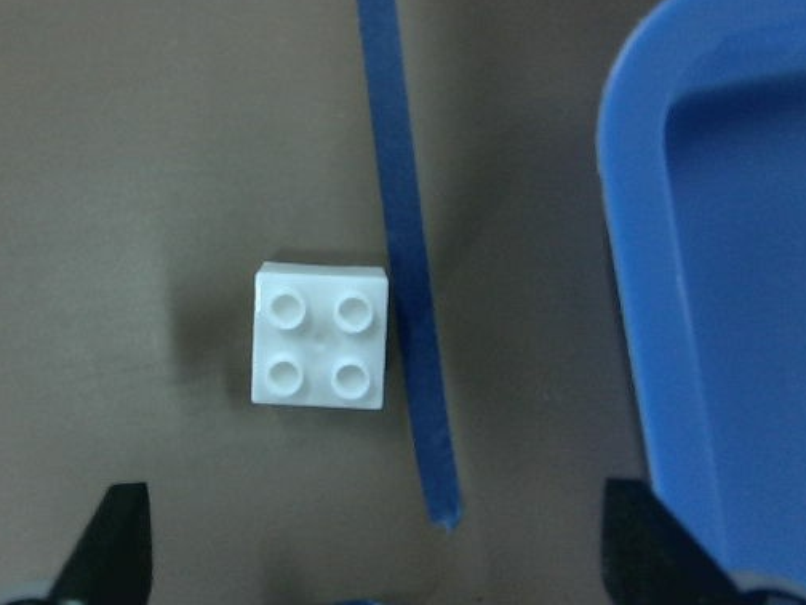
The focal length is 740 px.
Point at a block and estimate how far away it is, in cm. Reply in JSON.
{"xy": [320, 316], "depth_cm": 18.0}
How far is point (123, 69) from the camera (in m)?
0.194
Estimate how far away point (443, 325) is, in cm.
19.8
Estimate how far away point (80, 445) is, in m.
0.202
